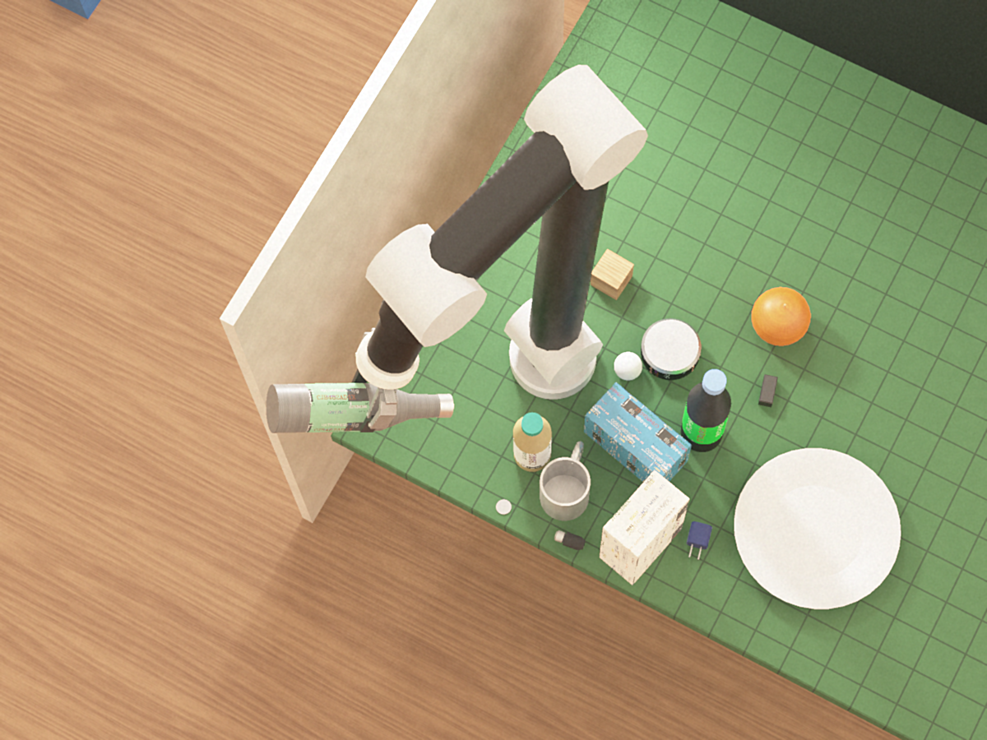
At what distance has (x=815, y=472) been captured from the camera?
2909 mm

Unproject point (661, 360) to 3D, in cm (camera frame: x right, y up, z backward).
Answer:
(23.9, 1.3, -294.1)

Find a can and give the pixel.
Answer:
(670, 349)

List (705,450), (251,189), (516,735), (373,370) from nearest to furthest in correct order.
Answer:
(373,370) < (705,450) < (516,735) < (251,189)

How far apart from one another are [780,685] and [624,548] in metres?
0.84

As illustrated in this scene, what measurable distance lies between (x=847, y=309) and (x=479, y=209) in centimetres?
87.8

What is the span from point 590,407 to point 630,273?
0.675 feet

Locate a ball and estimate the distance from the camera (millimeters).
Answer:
(627, 366), 2936 millimeters

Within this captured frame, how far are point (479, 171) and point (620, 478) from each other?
769 mm

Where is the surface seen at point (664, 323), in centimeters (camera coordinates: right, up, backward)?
(24.4, 6.7, -296.0)

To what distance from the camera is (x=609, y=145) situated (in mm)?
2258

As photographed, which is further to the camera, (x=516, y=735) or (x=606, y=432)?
(x=516, y=735)

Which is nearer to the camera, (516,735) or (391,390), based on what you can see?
(391,390)

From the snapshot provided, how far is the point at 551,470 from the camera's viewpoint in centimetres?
288.0

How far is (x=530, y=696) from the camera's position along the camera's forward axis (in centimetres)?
346.4

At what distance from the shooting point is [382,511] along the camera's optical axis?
11.723 ft

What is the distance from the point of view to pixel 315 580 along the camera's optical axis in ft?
11.60

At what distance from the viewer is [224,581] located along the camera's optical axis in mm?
3538

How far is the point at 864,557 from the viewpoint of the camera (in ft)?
9.42
